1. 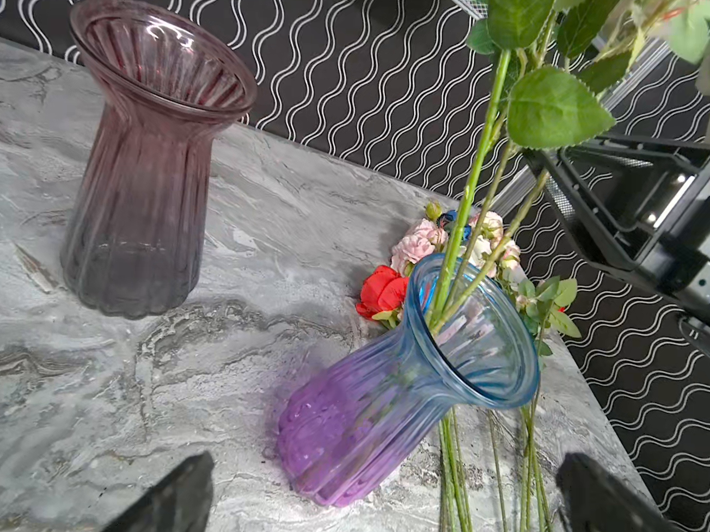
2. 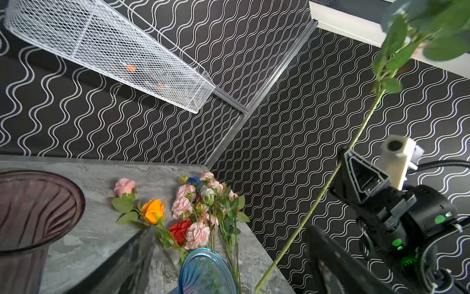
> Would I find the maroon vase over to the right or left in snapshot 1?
left
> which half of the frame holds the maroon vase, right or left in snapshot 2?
left
